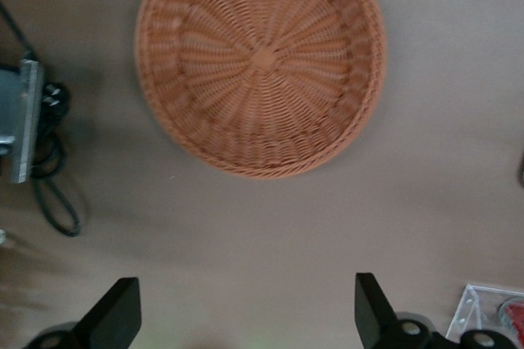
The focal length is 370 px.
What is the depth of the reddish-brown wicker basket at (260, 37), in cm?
42.6
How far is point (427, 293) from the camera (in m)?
0.61
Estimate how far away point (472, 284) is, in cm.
60.7
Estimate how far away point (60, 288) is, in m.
0.59
